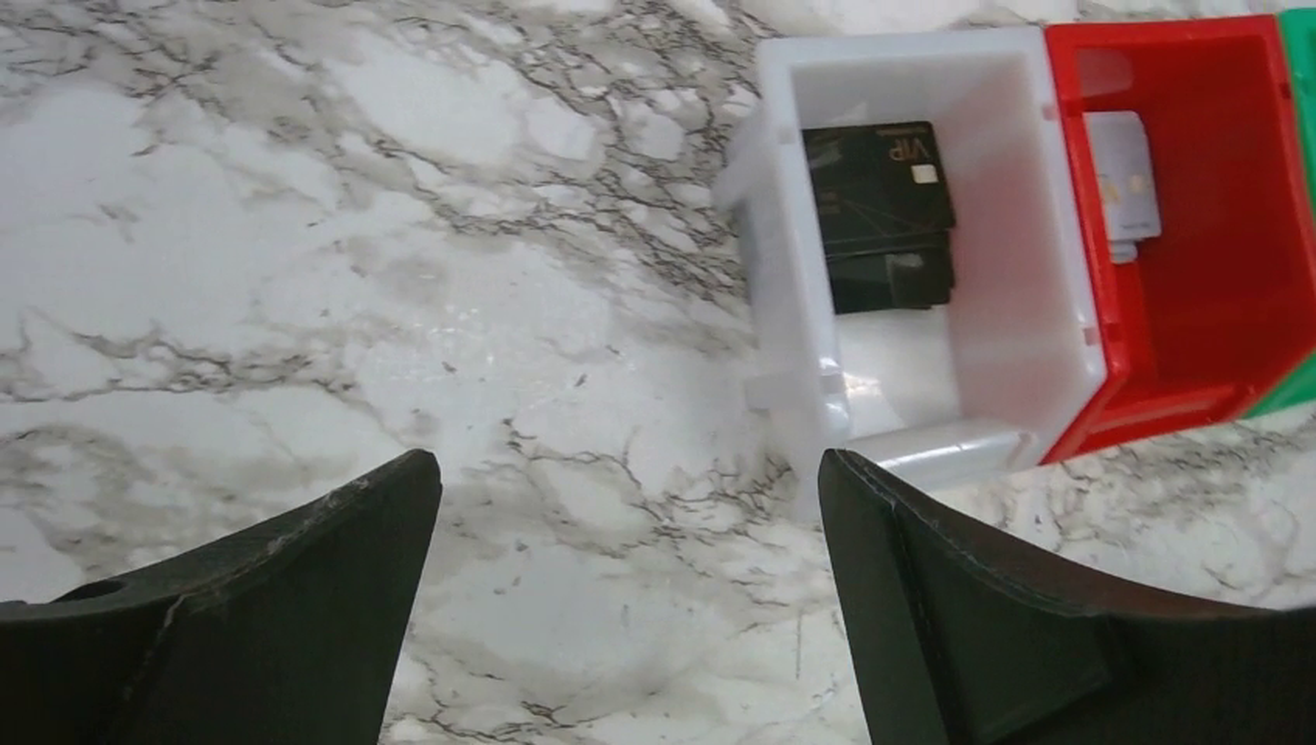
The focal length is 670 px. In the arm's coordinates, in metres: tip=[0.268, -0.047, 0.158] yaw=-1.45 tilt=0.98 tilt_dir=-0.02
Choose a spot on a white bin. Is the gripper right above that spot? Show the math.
White bin: at (947, 388)
Where the gripper would land: (572, 456)
Error right in the image ≈ 0.181 m
Error up in the image ≈ 0.032 m
Image right, in the arm's axes = (cos(yaw), sin(yaw)) = (cos(-1.45), sin(-1.45)) = (0.121, -0.993)
Image up, in the arm's axes = (-sin(yaw), cos(yaw)) = (0.993, 0.121)
Move = error right * image right + error up * image up = 0.181 * (0.121, -0.993) + 0.032 * (0.993, 0.121) = (0.054, -0.176) m
Goal = tip + move = (0.268, -0.047) + (0.054, -0.176) = (0.322, -0.223) m
Length of the move = sqrt(0.054^2 + (-0.176)^2) = 0.184 m
Lined up (within 0.02 m)? 0.184 >= 0.02, so no
